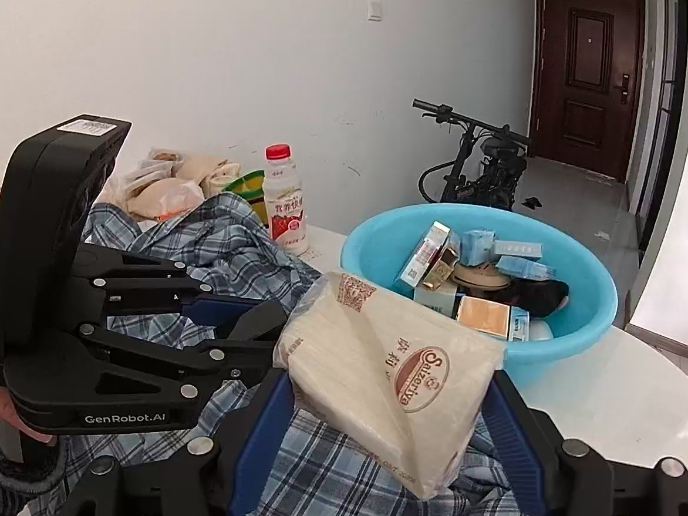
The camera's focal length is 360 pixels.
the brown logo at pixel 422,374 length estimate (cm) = 2
